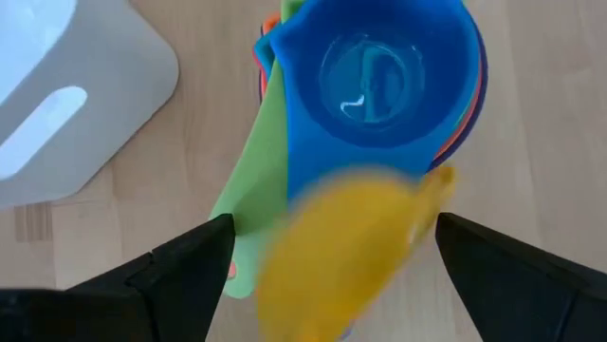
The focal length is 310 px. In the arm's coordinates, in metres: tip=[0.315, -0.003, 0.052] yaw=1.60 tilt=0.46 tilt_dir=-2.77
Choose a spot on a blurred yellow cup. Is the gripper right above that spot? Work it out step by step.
Blurred yellow cup: pixel (341, 251)
Going straight down, the gripper lands at: (334, 225)
Offset right in the image ≈ 0.004 m
Offset up in the image ≈ -0.005 m
Image right, in the arm's axes = (cos(yaw), sin(yaw)) = (cos(1.60), sin(1.60)) = (-0.029, 1.000)
Image up, in the arm's axes = (-sin(yaw), cos(yaw)) = (-1.000, -0.029)
Move = offset right · image right + offset up · image up = 0.004 · (-0.029, 1.000) + (-0.005) · (-1.000, -0.029) = (0.005, 0.004) m
Goal = tip + move = (0.315, -0.003) + (0.005, 0.004) = (0.320, 0.001) m
Distance to move = √(0.005² + 0.004²) = 0.006 m
Lined up (within 0.02 m)? 0.006 < 0.02, so yes
